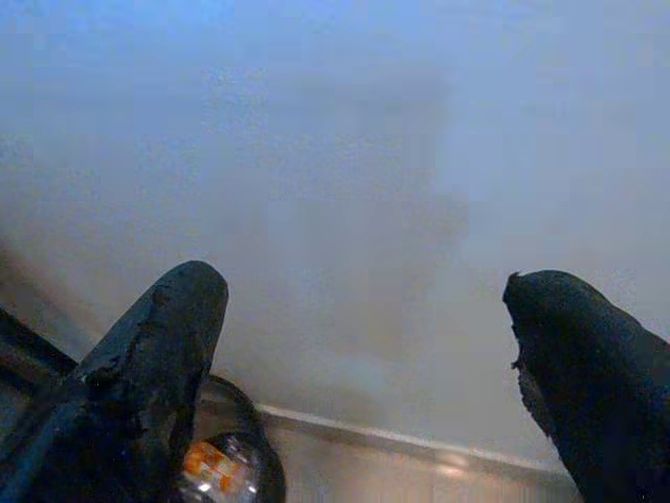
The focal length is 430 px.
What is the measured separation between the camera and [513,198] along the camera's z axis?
247 mm

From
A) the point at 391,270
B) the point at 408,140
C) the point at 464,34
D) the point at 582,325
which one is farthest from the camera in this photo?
the point at 391,270

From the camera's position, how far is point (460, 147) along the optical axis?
0.227 m

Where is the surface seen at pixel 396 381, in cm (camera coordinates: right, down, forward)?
(7.3, 16.1, 50.6)

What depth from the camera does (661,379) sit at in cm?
6.2

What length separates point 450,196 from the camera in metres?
0.257

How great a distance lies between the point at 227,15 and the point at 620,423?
0.211 meters

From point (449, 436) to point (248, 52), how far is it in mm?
620

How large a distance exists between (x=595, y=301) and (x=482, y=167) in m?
0.167

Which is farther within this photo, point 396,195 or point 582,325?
point 396,195

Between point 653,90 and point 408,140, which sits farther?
point 408,140

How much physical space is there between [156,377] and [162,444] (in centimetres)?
1.1

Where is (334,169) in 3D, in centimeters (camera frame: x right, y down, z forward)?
(0.0, -4.8, 26.2)

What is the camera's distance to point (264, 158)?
269 millimetres

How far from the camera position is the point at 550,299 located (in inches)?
3.37

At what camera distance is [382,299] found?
365 mm

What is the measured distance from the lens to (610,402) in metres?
0.066

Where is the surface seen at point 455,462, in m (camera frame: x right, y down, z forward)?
(0.200, 0.356, 0.697)

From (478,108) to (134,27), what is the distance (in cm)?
17.7

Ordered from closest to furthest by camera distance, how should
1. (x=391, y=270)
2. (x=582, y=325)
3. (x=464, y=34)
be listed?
1. (x=582, y=325)
2. (x=464, y=34)
3. (x=391, y=270)

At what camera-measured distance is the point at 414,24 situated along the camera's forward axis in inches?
7.11

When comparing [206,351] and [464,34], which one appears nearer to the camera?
[206,351]

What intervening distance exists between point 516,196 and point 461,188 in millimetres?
32
